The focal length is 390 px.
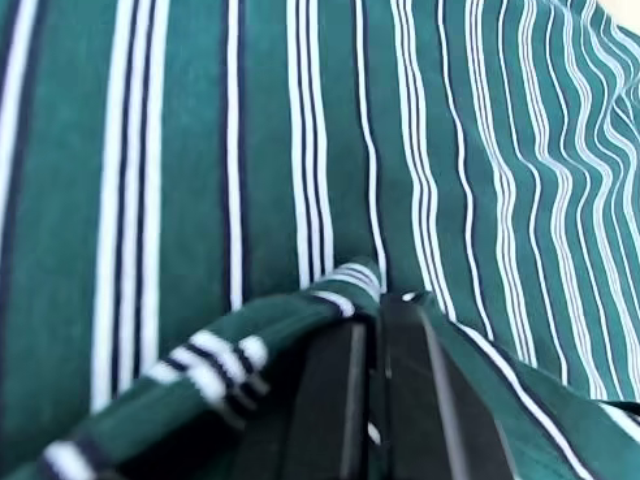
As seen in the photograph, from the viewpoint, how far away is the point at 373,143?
0.143 meters

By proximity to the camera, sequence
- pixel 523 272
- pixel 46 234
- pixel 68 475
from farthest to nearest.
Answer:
pixel 523 272, pixel 46 234, pixel 68 475

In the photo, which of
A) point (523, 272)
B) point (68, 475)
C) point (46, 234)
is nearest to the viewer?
point (68, 475)

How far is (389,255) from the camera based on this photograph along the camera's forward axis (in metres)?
0.133

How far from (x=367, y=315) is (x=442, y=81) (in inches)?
5.25

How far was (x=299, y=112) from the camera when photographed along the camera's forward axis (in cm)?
13.1

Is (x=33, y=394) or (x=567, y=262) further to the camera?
(x=567, y=262)

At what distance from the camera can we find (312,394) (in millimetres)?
63

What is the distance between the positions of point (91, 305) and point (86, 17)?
7.7 cm

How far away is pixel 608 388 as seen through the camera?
0.177 metres

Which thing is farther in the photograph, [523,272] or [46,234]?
[523,272]

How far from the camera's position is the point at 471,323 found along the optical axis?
0.139 metres

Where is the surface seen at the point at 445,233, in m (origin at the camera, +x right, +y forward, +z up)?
(0.048, 0.150, 0.002)

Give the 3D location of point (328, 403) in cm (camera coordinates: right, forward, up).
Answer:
(0.1, 6.1, -2.6)

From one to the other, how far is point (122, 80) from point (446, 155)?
11.5 cm

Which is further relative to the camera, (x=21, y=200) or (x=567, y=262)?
(x=567, y=262)

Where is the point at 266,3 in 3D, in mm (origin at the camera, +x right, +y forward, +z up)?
(-17, 137, 76)

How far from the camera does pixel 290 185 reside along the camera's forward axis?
0.404ft

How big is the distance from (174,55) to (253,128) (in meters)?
0.028

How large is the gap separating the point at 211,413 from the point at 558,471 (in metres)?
0.089

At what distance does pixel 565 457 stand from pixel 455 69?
156mm

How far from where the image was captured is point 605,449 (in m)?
0.102

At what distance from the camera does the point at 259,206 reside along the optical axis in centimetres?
11.7
